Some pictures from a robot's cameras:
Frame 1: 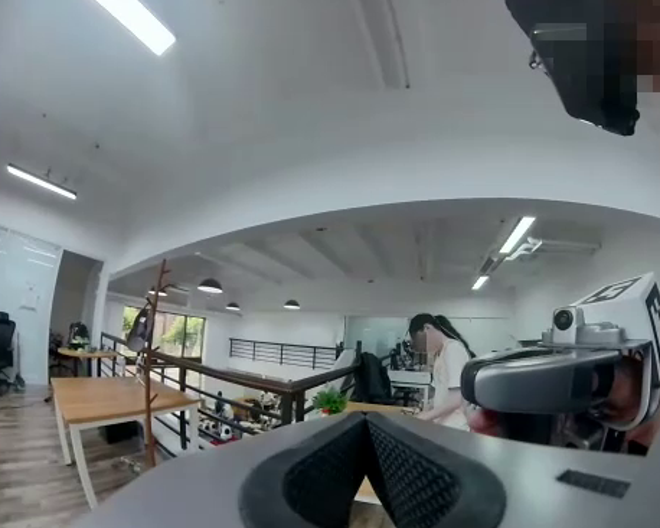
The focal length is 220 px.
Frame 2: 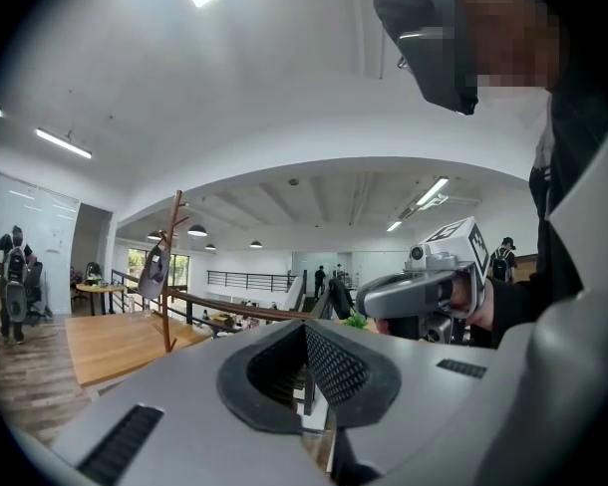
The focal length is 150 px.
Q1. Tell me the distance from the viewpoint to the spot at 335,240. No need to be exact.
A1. 23 ft

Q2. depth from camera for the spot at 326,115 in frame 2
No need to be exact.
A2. 4 ft

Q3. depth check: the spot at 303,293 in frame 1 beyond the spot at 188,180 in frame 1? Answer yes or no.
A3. yes

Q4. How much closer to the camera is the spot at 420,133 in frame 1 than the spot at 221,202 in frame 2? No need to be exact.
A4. 12 ft

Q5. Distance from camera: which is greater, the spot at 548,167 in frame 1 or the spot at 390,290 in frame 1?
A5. the spot at 390,290 in frame 1

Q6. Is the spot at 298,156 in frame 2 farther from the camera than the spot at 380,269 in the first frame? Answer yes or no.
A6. no

